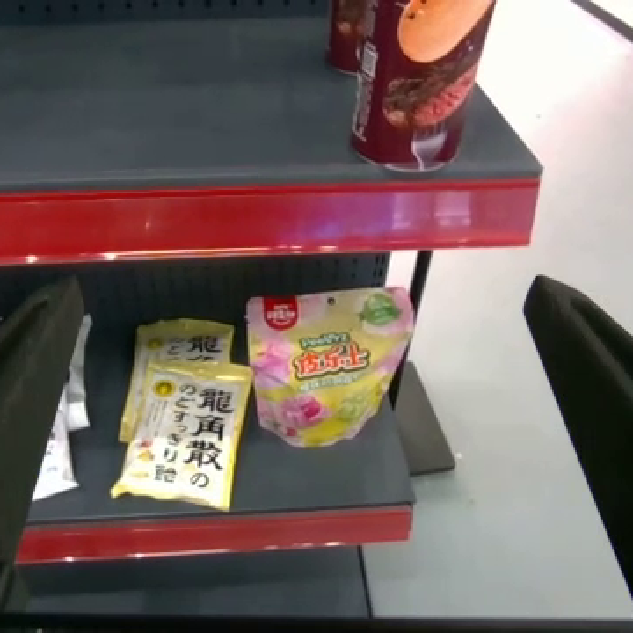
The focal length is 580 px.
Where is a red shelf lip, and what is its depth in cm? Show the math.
Position in the image: (2, 229)
Edge pixels: (116, 193), (118, 259)
Size in pixels = sqrt((118 - 116)^2 + (259 - 193)^2) = 66 px
True size ≈ 3.8 cm
Distance = focal length * true size / size in pixels = 580 * 3.8 / 66 = 33.4 cm
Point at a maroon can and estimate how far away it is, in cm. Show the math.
Position in the image: (424, 34)
Edge pixels: (362, 75), (473, 88)
Size in pixels = sqrt((473 - 362)^2 + (88 - 75)^2) = 112 px
True size ≈ 5.9 cm
Distance = focal length * true size / size in pixels = 580 * 5.9 / 112 = 30.6 cm
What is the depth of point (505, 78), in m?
2.438
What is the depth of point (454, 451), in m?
1.252
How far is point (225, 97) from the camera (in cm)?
41.1
